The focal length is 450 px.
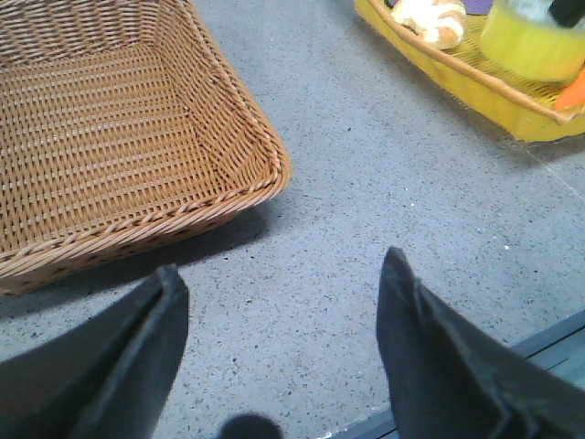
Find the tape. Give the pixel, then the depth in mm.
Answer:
[535, 42], 431 mm

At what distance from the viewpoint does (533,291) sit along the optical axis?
33.4 cm

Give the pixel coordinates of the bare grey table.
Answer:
(366,183)

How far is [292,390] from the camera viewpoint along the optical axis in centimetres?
27.3

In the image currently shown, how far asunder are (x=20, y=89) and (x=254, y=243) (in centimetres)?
28.4

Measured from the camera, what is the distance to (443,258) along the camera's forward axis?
0.349 metres

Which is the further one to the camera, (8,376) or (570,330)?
(570,330)

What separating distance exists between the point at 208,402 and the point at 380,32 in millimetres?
438

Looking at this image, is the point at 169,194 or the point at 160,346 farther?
the point at 169,194

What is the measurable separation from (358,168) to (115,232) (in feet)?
0.744

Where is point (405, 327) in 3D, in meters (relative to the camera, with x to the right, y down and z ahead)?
(0.024, 0.028, 0.097)

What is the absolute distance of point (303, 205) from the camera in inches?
14.79

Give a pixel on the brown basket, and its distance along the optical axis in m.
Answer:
(265, 155), 0.330 m

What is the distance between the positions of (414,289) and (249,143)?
267 mm

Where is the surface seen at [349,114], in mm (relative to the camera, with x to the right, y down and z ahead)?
(59, -88, 466)

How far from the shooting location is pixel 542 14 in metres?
0.433

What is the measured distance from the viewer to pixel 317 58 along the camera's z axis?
0.536 meters

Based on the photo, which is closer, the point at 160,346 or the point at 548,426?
the point at 548,426

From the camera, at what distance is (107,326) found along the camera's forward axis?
8.0 centimetres

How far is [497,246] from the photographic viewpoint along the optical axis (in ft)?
1.182
